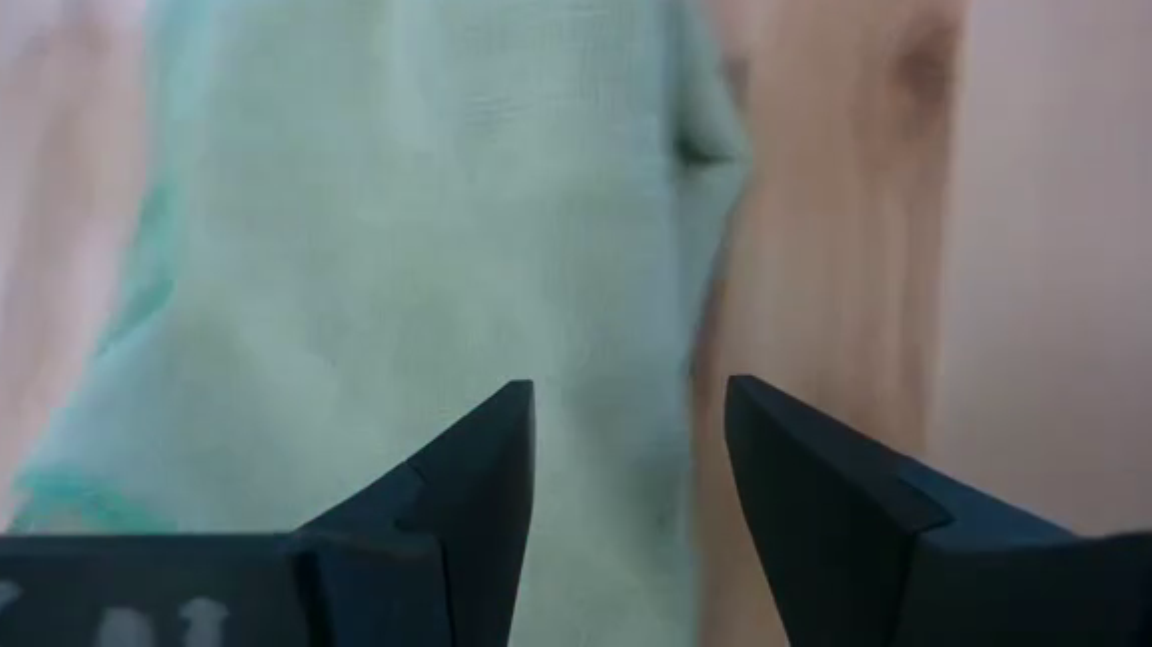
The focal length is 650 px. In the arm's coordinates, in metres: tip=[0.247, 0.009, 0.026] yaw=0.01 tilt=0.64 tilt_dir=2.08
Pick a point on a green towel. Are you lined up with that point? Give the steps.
Green towel: at (422, 228)
Going straight down, the gripper lands at: (662, 410)
Gap right in the image ≈ -0.059 m
Gap up in the image ≈ 0.045 m
Image right, in the arm's axes = (cos(yaw), sin(yaw)) = (cos(0.01), sin(0.01)) = (1.000, 0.010)
Image up, in the arm's axes = (-sin(yaw), cos(yaw)) = (-0.010, 1.000)
Move = gap right * image right + gap up * image up = -0.059 * (1.000, 0.010) + 0.045 * (-0.010, 1.000) = (-0.059, 0.044) m
New position = tip + move = (0.247, 0.009) + (-0.059, 0.044) = (0.188, 0.053) m
Distance to move = sqrt((-0.059)^2 + 0.044^2) = 0.074 m
Lined up (within 0.02 m)? 0.074 >= 0.02, so no
